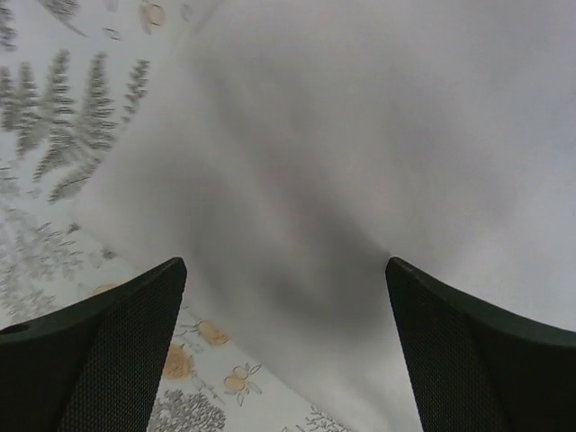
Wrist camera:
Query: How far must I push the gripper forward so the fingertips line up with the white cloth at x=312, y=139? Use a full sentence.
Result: The gripper's remaining advance to be level with the white cloth at x=312, y=139 is 0.046 meters.
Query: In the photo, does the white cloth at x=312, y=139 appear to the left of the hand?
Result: no
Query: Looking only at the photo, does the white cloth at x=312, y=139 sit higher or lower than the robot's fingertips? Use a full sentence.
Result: In the photo, the white cloth at x=312, y=139 appears higher than the robot's fingertips.
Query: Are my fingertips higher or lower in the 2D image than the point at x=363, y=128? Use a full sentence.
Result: The fingertips are lower in the 2D image.
